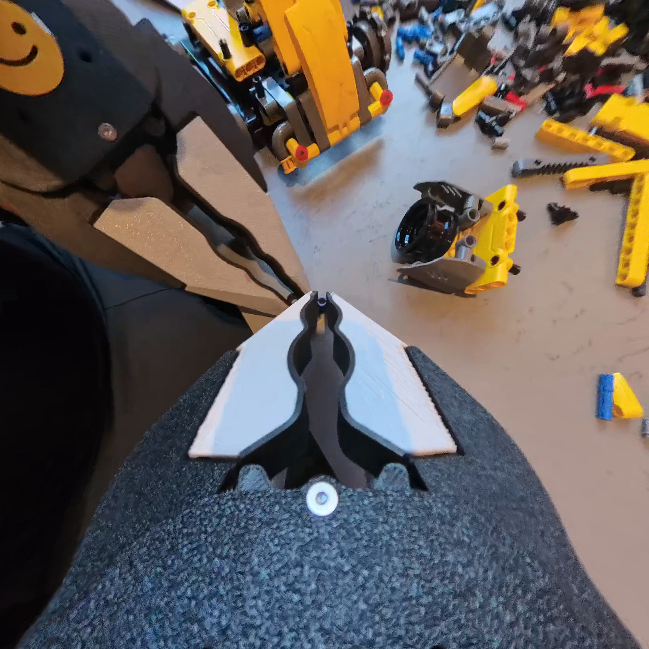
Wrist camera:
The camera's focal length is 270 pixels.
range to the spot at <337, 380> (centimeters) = 16.0
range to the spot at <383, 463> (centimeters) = 6.7
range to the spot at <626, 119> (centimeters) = 17.4
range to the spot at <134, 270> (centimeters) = 11.8
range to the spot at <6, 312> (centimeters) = 21.8
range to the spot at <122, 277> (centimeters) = 29.0
